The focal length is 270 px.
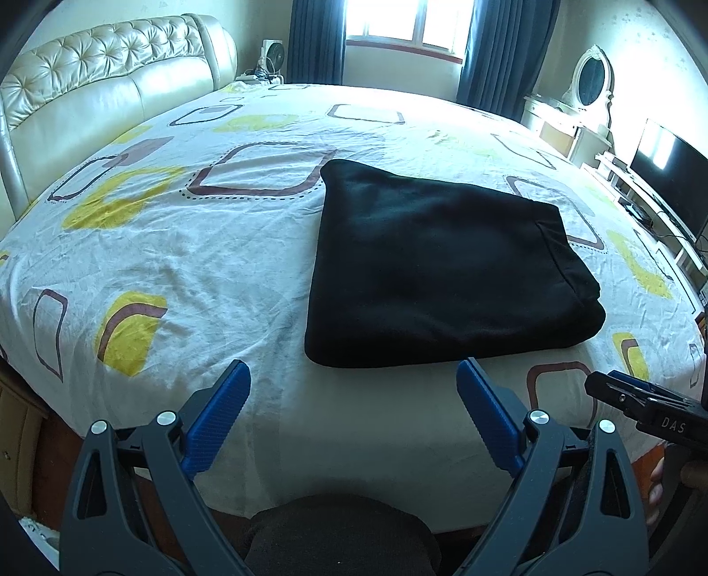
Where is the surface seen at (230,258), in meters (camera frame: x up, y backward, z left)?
(0.026, -0.246, 0.120)

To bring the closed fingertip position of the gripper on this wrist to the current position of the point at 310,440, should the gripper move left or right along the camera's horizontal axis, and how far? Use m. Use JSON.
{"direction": "left", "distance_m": 0.027}

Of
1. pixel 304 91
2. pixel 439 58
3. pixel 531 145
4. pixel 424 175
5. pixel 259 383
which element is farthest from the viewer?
pixel 439 58

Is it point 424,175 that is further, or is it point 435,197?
point 424,175

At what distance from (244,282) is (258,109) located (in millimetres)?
775

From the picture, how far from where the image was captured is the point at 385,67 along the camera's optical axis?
221.9 cm

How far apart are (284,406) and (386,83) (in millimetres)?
3184

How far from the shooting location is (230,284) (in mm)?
224

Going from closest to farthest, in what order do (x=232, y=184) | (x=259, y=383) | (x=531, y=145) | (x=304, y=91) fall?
(x=259, y=383), (x=232, y=184), (x=531, y=145), (x=304, y=91)

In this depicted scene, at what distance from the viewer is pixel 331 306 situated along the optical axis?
166mm

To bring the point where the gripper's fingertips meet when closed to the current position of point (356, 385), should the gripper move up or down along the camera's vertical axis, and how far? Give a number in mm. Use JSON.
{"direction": "down", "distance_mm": 33}

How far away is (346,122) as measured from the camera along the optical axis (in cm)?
60.9

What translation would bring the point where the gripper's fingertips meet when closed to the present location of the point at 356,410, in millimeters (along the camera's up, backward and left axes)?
(-48, -36, -2)

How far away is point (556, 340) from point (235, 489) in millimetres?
282

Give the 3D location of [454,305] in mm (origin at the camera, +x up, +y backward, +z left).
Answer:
(-14, -180, -70)

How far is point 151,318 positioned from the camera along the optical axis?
0.189 meters

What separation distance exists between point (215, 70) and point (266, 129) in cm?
109.3

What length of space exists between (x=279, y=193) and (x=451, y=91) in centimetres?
307.9

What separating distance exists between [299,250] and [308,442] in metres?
0.175

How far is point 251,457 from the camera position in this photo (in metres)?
0.143

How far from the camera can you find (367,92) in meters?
1.085

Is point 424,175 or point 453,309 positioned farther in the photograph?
point 424,175

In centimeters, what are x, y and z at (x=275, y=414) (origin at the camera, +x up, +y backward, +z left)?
(-8.4, -15.9, 5.1)

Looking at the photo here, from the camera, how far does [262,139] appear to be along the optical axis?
1.612ft

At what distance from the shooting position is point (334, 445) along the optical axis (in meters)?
0.155

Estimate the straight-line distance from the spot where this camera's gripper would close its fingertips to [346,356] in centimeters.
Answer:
3.5

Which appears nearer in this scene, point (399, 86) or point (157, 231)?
point (157, 231)
